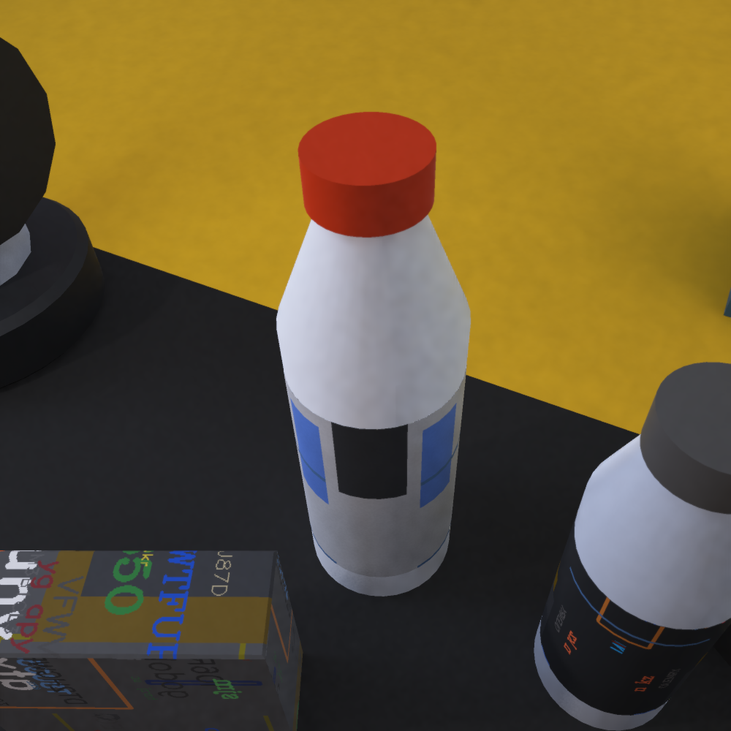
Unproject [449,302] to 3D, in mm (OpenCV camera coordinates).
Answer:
(21, -16, 178)

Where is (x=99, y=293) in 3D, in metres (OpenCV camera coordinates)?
(-0.133, -0.036, 0.365)

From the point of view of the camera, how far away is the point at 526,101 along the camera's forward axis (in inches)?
78.99

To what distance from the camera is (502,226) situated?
1629 mm

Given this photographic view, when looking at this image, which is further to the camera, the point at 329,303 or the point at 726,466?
the point at 329,303

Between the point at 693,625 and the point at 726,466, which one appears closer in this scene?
the point at 726,466

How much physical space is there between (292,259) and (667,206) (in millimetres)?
861

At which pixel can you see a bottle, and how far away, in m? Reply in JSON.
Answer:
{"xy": [374, 354], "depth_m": 0.172}

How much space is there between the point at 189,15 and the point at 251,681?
2695mm

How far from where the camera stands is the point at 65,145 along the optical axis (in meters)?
1.93

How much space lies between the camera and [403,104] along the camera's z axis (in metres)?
2.02

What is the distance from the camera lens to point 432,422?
194mm

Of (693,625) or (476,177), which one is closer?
(693,625)

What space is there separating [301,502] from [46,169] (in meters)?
0.18

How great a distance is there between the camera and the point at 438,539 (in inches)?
9.77

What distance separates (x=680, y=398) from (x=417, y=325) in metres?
0.06

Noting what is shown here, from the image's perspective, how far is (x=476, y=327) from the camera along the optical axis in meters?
1.41

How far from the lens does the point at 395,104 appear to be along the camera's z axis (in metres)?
2.02
